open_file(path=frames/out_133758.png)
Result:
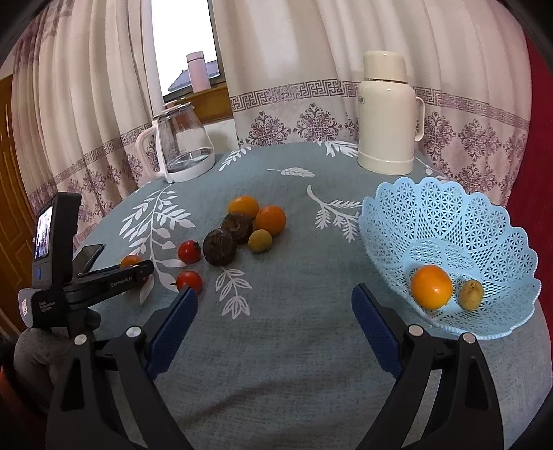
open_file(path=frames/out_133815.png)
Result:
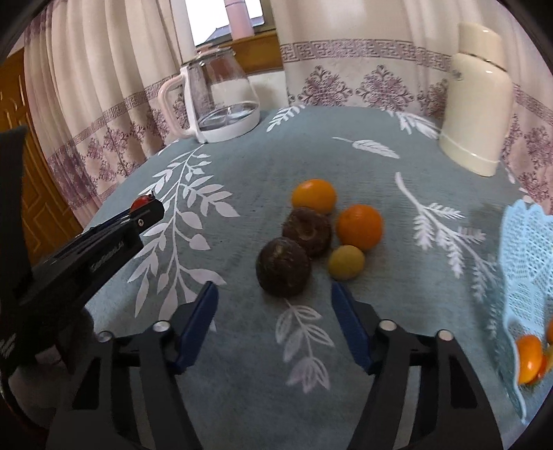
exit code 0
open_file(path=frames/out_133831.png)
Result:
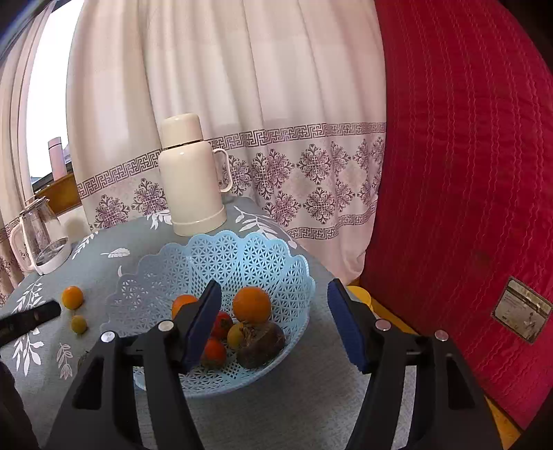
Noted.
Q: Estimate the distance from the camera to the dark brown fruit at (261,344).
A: around 5.2 inches
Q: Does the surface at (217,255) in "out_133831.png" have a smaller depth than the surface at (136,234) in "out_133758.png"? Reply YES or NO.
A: YES
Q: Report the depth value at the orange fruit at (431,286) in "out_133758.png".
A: around 5.2 inches
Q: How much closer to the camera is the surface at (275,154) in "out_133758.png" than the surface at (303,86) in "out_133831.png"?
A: 4.4 inches
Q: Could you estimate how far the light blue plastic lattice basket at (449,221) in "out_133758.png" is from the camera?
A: around 8.1 inches
